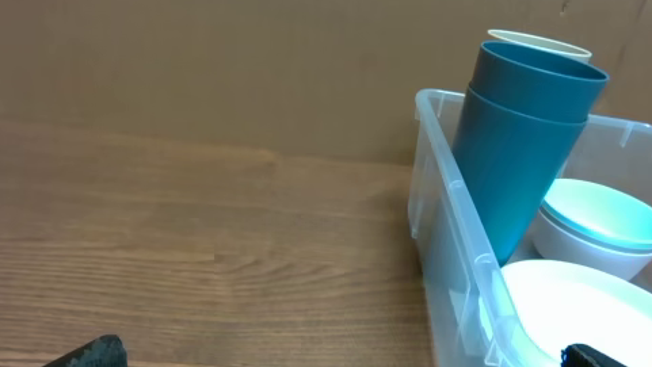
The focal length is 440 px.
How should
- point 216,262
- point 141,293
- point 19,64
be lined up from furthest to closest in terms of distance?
point 19,64 → point 216,262 → point 141,293

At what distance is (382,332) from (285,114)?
0.35m

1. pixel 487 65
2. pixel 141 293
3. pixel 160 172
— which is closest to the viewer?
pixel 487 65

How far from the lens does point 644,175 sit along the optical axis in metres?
0.47

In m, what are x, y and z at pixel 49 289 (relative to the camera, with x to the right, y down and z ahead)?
(-0.206, 0.079, 0.333)

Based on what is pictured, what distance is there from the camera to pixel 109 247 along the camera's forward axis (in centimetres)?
38.5

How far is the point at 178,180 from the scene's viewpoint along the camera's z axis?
1.665 feet

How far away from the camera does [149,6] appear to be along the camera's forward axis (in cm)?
53.7

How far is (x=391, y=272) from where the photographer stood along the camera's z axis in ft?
1.31

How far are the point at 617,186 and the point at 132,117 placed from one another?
610 mm

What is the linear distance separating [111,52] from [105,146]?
0.387 feet

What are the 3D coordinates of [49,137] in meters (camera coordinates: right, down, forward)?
(-0.346, -0.057, 0.568)

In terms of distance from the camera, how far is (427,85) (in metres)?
0.58

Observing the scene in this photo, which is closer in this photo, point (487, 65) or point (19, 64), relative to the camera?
point (487, 65)

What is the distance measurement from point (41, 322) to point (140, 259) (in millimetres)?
87

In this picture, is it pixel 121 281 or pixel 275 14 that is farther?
pixel 275 14

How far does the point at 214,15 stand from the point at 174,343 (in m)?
0.39

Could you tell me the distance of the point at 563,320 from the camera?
0.33 meters

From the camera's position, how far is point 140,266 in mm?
368

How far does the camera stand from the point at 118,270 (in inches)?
14.16

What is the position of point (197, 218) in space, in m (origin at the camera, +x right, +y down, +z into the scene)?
(-0.127, 0.035, 0.440)

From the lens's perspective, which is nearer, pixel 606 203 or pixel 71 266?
pixel 71 266

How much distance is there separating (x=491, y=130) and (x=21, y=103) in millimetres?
592
